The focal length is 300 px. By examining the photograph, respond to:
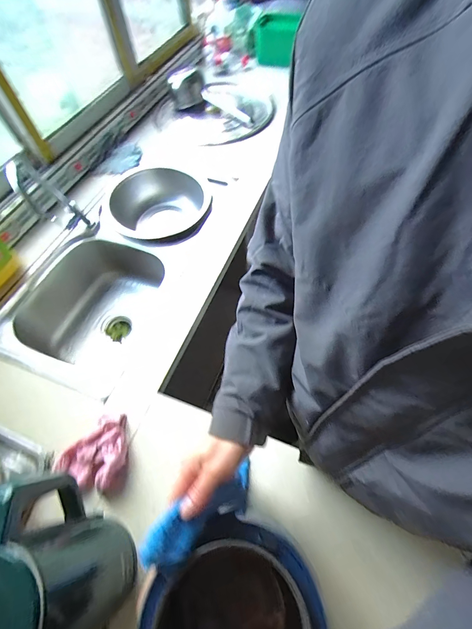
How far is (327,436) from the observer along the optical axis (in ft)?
1.05

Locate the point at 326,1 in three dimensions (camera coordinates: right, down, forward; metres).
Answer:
(0.054, -0.187, 0.180)

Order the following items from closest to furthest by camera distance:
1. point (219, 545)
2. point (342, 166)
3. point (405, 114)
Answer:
point (405, 114) → point (342, 166) → point (219, 545)

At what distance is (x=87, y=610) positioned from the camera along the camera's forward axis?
1.195ft

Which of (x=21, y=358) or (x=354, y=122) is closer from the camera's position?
(x=354, y=122)

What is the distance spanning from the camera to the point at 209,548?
351 mm

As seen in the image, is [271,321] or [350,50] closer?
[350,50]

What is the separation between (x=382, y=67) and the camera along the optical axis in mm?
164

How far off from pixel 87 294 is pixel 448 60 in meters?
0.95

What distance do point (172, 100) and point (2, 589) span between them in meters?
1.56

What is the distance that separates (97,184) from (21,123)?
0.23m

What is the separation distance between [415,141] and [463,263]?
2.72 inches

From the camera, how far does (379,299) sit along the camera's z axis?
19.2 centimetres

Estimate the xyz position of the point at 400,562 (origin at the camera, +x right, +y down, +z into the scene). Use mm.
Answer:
(244, 367, 446)

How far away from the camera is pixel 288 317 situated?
0.38m

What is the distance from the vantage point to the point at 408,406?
0.696 ft

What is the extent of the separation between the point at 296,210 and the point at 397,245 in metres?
0.08

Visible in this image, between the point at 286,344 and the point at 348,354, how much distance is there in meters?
0.14

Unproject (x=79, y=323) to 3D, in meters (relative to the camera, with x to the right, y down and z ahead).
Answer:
(-0.469, 0.027, 0.900)

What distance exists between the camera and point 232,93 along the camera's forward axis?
53.77 inches

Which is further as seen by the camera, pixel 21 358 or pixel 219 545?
pixel 21 358

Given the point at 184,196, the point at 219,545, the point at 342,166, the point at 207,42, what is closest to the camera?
the point at 342,166

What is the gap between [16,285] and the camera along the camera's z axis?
0.81 metres
